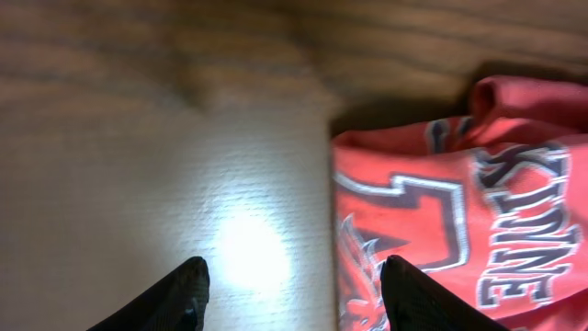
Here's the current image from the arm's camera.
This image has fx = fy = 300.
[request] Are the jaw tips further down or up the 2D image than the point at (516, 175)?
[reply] Down.
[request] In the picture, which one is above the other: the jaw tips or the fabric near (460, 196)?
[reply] The fabric near (460, 196).
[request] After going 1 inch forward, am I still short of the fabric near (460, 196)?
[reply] Yes.
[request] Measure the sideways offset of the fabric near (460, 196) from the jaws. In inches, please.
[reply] 3.0 right
